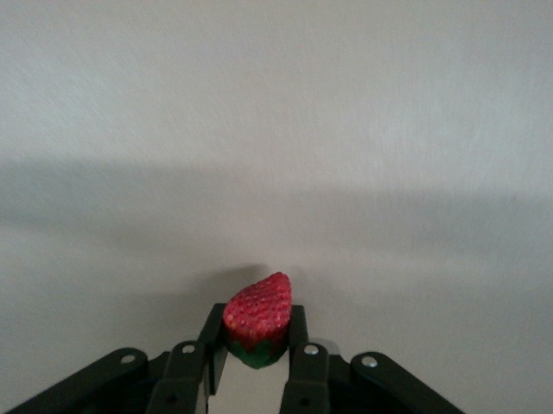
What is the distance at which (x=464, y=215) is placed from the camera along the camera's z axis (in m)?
0.168

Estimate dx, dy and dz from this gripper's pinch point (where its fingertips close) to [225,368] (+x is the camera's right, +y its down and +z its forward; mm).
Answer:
(-18, 21, 11)

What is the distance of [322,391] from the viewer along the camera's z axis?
89mm

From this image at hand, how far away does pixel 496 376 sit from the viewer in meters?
0.180

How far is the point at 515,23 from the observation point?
0.156 meters

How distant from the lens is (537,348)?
0.586ft

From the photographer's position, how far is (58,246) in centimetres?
16.5

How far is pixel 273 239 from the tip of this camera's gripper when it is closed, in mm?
49

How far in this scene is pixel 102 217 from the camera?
16.4 centimetres

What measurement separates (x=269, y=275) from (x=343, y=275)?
0.124 ft

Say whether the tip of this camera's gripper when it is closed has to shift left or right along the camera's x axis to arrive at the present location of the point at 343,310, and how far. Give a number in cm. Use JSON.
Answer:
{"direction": "right", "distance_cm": 4.4}

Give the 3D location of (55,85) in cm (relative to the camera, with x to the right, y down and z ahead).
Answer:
(-10.5, -5.9, 15.5)

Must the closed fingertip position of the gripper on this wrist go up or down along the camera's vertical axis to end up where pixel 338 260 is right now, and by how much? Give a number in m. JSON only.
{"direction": "up", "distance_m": 0.037}

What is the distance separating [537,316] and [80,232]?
240 millimetres

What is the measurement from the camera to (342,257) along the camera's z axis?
16.9 cm

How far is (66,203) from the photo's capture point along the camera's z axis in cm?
16.3

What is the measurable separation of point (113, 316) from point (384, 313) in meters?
0.140

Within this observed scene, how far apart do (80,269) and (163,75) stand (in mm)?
104

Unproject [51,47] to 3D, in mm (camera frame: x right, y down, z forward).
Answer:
(-105, -76, 153)

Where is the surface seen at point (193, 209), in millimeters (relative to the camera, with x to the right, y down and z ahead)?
(-42, -1, 164)

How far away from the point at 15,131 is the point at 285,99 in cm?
12.9

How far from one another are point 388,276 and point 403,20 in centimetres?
12.4
